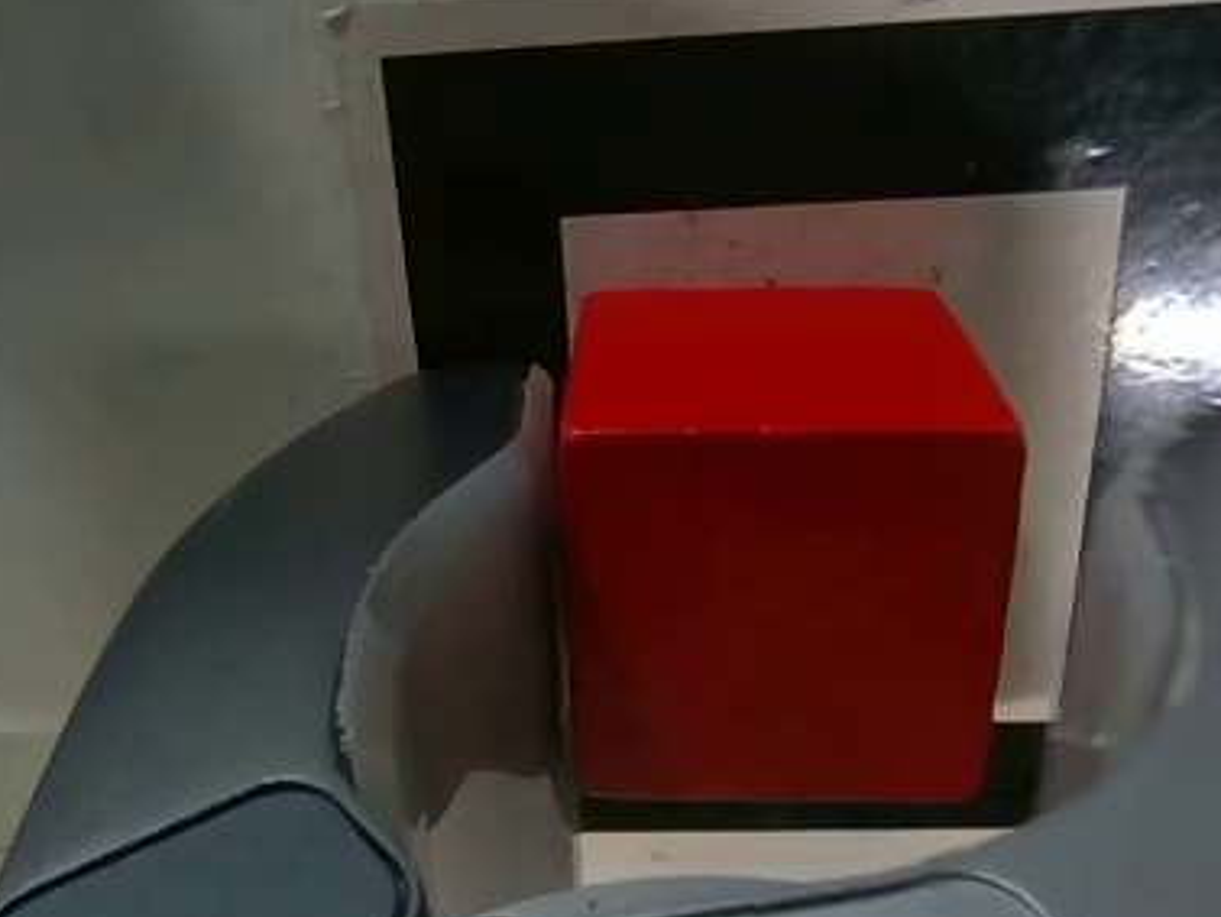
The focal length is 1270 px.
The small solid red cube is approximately 1.5 inches in width.
